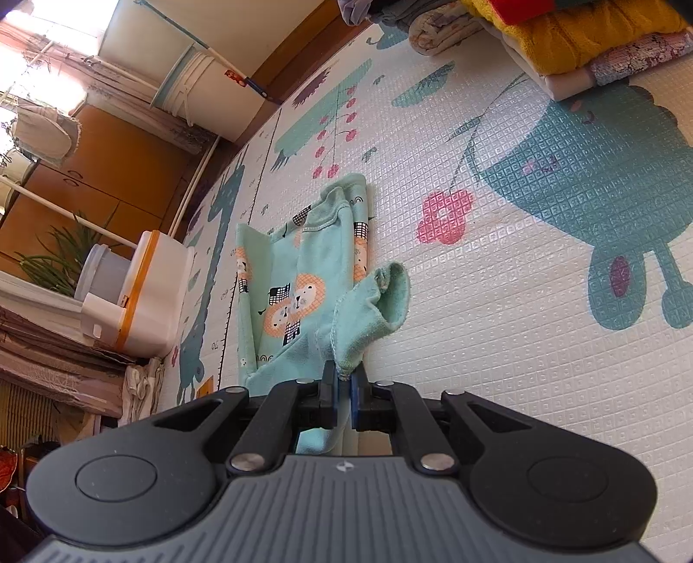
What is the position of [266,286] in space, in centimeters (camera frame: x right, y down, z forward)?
(-10.0, -0.8, 41.9)

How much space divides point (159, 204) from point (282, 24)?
1139 mm

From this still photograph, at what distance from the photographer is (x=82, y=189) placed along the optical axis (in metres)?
1.21

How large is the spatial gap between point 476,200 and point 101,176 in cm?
184.9

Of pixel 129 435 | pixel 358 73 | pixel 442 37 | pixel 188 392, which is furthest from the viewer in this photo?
pixel 188 392

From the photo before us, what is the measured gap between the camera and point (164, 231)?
1519 mm

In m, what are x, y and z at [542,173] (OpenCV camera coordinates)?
(0.151, -0.090, 0.198)

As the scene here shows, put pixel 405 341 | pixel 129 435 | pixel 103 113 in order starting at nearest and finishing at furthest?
pixel 129 435 < pixel 405 341 < pixel 103 113

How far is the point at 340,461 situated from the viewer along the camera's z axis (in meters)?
0.06

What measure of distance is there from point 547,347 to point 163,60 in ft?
6.21

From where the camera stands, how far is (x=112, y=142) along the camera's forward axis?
1.37m

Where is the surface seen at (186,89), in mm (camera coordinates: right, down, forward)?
(-643, -837, 1030)

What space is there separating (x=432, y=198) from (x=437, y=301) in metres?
0.10

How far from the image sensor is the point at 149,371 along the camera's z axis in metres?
0.81

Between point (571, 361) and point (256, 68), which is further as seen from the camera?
point (256, 68)

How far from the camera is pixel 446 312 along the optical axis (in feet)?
0.75

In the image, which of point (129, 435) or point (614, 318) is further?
point (614, 318)

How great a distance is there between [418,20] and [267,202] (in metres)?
0.42

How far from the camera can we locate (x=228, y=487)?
0.154ft

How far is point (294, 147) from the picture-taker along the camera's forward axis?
23.89 inches

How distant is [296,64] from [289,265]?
46.36 inches

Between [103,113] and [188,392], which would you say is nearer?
[188,392]

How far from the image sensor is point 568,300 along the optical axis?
162 millimetres
